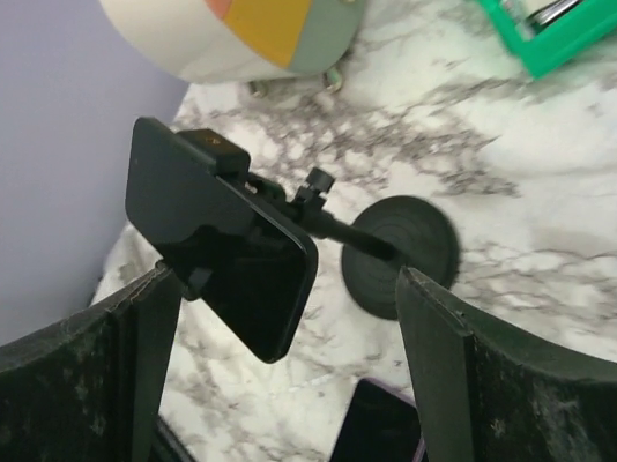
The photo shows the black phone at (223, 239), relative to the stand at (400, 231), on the left.
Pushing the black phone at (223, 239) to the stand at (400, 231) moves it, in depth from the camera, farther
